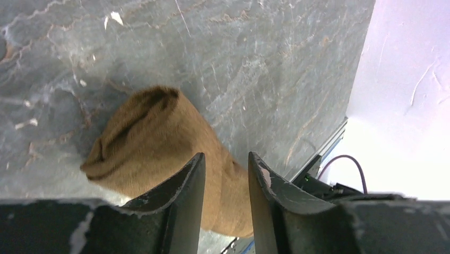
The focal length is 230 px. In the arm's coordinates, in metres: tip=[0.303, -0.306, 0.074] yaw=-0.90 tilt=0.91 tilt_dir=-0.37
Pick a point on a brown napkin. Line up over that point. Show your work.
Brown napkin: pixel (158, 132)
Spot straight below the gripper: (197, 142)
Offset right in the picture ≈ -0.026 m
Offset up in the picture ≈ 0.017 m
Picture right, in the arm's axes = (cos(yaw), sin(yaw)) = (cos(-0.90), sin(-0.90)) = (0.622, -0.783)
Picture up, in the arm's axes = (-sin(yaw), cos(yaw)) = (0.783, 0.622)
Move = offset right · picture right + offset up · picture up = -0.026 · (0.622, -0.783) + 0.017 · (0.783, 0.622) = (-0.003, 0.031) m
Goal = tip + move = (0.303, -0.306) + (-0.003, 0.031) = (0.300, -0.275) m
Length of the move = √((-0.003)² + 0.031²) = 0.031 m
Lined up before the move (within 0.02 m)? 0.031 ≥ 0.02, so no
